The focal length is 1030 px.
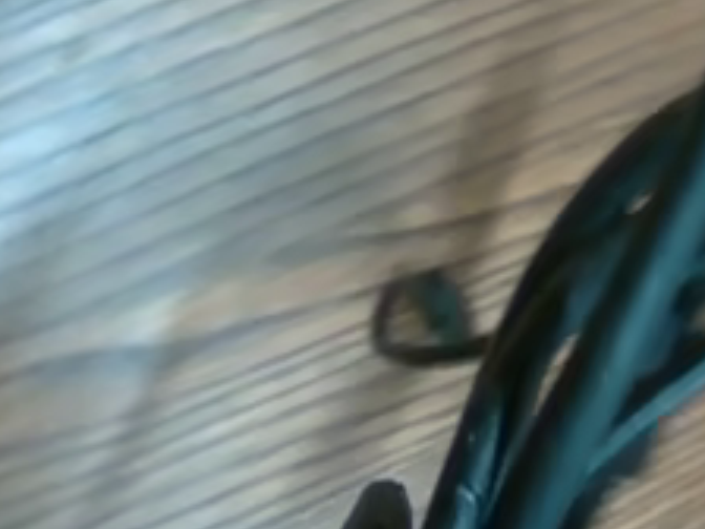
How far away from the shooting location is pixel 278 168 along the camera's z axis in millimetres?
250

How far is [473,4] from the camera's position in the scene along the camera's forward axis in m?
0.271

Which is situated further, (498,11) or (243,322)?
(498,11)

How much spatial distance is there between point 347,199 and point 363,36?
0.042m

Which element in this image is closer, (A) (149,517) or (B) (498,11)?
(A) (149,517)

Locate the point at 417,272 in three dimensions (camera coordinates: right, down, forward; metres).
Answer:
(0.017, 0.002, 0.265)

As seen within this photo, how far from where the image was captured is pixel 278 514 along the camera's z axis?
25.1 cm

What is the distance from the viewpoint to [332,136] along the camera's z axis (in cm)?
25.6

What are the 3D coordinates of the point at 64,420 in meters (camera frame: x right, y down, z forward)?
(-0.061, 0.033, 0.231)

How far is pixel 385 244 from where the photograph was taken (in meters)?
0.261

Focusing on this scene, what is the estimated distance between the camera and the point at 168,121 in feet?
0.785

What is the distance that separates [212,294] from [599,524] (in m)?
0.129

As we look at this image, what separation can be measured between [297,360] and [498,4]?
11.0 centimetres

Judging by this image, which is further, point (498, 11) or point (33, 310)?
point (498, 11)

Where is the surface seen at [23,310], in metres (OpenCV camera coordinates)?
(-0.069, 0.009, 0.228)

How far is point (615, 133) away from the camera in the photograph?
290 mm

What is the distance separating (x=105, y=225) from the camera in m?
0.234

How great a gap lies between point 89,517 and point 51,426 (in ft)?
0.072

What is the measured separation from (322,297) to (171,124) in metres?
0.055

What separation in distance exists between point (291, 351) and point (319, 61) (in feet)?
0.234

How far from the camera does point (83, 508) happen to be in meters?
0.233
